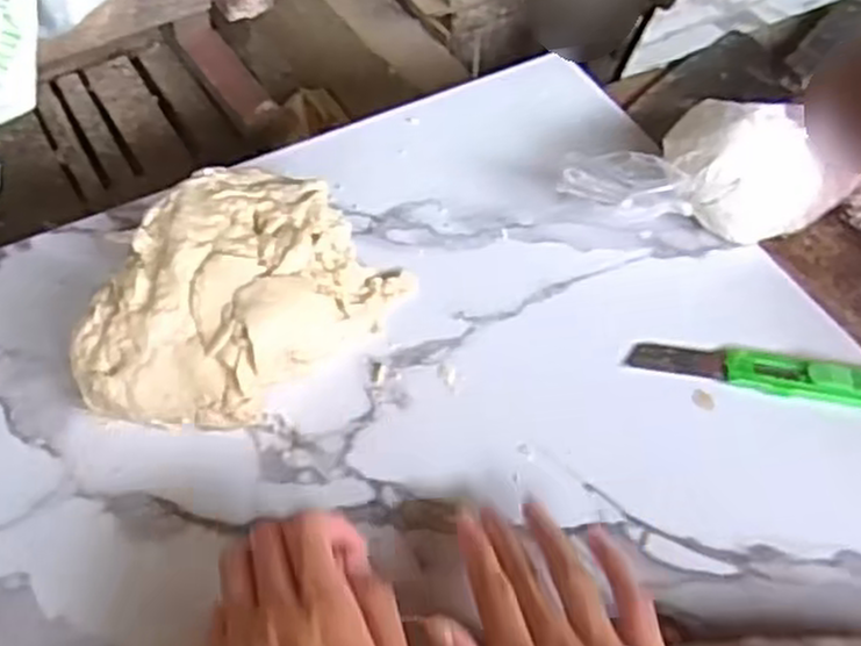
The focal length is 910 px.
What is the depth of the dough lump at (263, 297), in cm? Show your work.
Endpoints: (88, 407), (325, 183)
Real size ≈ 17.9 cm
Size in the image = √((325 - 88)² + (407 - 183)²) = 326 px
Depth = focal length · real size / size in the image = 910 · 17.9 / 326 = 50.0 cm
